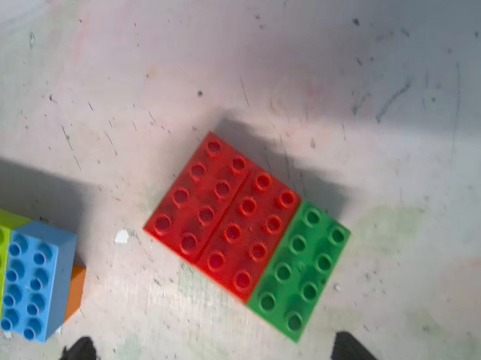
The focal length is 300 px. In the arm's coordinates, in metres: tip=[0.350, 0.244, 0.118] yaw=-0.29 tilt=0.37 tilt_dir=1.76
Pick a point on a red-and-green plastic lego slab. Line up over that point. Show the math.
Red-and-green plastic lego slab: pixel (247, 234)
Where the gripper would land: (229, 263)
Gap right in the image ≈ 0.008 m
Gap up in the image ≈ 0.012 m
Image right, in the arm's axes = (cos(yaw), sin(yaw)) = (cos(-0.29), sin(-0.29)) = (0.958, -0.286)
Image up, in the arm's axes = (-sin(yaw), cos(yaw)) = (0.286, 0.958)
Move = gap right * image right + gap up * image up = 0.008 * (0.958, -0.286) + 0.012 * (0.286, 0.958) = (0.011, 0.009) m
New position = tip + move = (0.350, 0.244) + (0.011, 0.009) = (0.361, 0.253) m
Length of the move = sqrt(0.011^2 + 0.009^2) = 0.014 m
Lined up already (within 0.02 m)? 0.014 < 0.02, so yes
